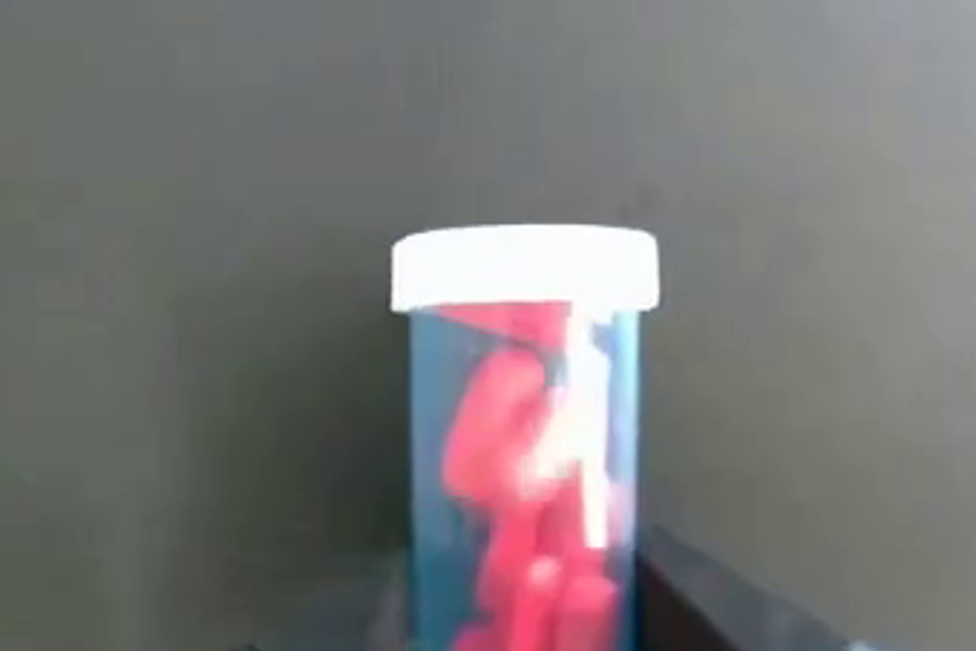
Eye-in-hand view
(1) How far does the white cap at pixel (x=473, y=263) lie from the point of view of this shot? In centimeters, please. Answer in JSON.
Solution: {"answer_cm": 8.7}
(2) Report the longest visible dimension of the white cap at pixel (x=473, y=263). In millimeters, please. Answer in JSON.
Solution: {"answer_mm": 26}
